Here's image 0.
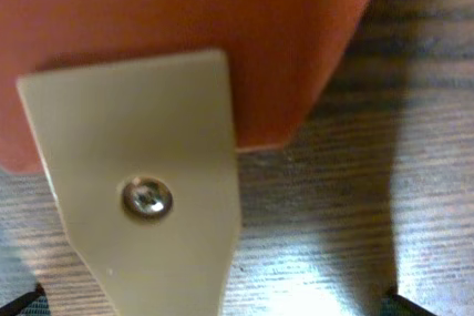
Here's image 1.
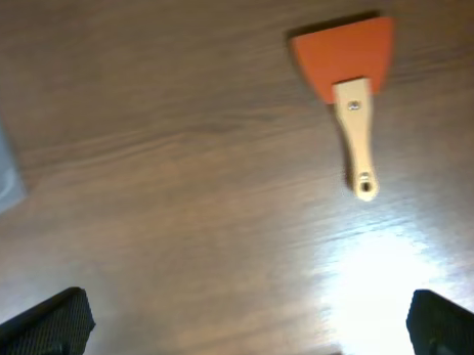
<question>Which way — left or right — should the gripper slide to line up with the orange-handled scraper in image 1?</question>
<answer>right</answer>
